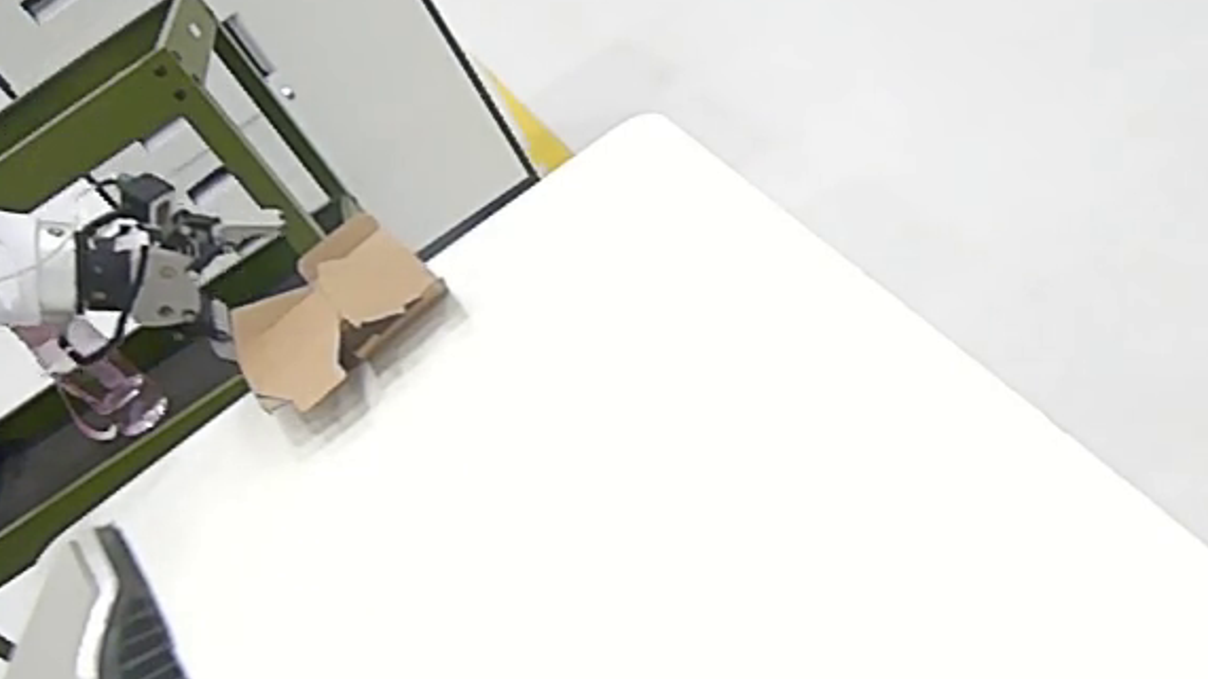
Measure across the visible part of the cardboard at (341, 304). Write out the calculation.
True size ~ 14.0 cm
Endpoints: (248, 382), (408, 249)
Size in pixels = sqrt((408 - 248)**2 + (382 - 249)**2) = 208 px
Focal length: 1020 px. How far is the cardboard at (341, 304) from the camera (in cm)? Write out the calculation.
Depth = focal length * true size / size in pixels = 1020 * 14.0 / 208 = 68.7 cm
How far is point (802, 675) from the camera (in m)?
0.39
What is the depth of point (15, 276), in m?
0.69
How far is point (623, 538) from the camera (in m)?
0.48
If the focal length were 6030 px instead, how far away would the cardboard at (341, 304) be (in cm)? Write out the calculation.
Depth = focal length * true size / size in pixels = 6030 * 14.0 / 208 = 405.9 cm
